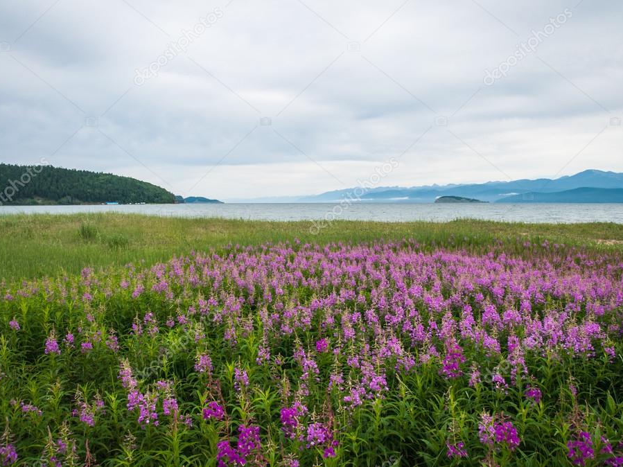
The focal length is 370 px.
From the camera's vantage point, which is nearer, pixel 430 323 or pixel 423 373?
pixel 423 373

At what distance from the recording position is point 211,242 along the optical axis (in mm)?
18380

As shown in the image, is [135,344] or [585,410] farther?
[135,344]

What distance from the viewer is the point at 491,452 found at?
3.19 metres

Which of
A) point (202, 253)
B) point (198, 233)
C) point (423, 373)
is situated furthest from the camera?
point (198, 233)

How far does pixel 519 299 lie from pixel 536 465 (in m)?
5.00

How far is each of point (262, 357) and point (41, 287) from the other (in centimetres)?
717

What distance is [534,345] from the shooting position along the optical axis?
507 centimetres

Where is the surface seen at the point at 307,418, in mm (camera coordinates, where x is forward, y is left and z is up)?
(3802, 40, -1884)

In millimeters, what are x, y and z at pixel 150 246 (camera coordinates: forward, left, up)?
(19079, 8129, -661)

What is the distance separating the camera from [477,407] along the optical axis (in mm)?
4131

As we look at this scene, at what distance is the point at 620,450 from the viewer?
321cm

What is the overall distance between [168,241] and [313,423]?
1997 cm

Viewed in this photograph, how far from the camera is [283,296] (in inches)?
316

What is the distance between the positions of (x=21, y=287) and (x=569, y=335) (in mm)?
11583

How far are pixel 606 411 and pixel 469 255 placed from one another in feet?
32.5

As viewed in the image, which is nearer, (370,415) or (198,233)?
(370,415)

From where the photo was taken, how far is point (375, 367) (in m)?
4.80

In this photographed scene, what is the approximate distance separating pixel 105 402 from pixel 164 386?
1.28 meters

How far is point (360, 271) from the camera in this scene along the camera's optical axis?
10084 mm

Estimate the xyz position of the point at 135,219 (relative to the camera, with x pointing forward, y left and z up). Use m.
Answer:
(32.06, 14.95, 1.13)

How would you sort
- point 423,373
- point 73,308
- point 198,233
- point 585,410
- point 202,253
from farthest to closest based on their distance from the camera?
point 198,233 > point 202,253 > point 73,308 > point 423,373 > point 585,410

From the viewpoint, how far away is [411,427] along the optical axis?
3.94 meters
